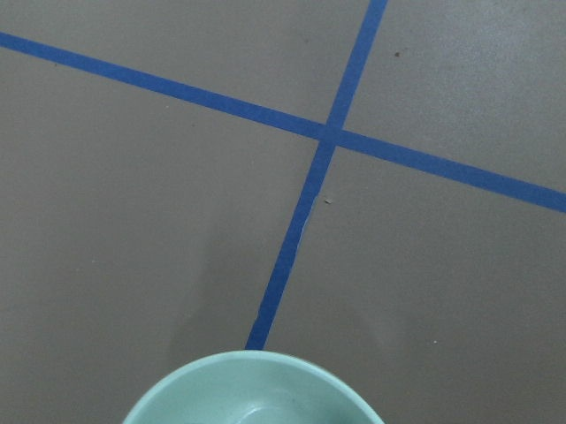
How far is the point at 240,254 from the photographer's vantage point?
0.240 meters

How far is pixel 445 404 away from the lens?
0.213m

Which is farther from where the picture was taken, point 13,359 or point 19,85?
point 19,85

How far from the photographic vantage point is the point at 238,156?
24.7cm

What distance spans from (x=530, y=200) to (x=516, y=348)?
0.255ft

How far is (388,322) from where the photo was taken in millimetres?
222

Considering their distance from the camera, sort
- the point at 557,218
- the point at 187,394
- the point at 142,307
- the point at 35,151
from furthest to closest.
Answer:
the point at 35,151
the point at 142,307
the point at 557,218
the point at 187,394

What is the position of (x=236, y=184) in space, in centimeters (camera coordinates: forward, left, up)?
(24.5, 2.8, 1.6)

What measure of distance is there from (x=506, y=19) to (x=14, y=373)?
0.363 m

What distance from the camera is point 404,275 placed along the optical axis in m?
0.223

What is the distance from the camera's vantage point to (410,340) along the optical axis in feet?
0.718

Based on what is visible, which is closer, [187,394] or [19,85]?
[187,394]

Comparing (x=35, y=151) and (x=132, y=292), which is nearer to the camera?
(x=132, y=292)

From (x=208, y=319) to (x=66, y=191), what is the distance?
125 mm

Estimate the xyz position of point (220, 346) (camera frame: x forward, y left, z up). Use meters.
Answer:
(0.235, 0.036, -0.079)

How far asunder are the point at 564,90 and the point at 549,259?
0.304 ft

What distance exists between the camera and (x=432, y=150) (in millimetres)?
229

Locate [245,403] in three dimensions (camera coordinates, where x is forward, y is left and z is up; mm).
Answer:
(215, 20, -102)

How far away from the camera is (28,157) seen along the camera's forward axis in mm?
271

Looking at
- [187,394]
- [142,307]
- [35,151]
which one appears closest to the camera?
[187,394]

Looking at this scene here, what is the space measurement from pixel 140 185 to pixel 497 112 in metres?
0.214

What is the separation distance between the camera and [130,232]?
0.829ft

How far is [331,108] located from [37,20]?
21.6cm
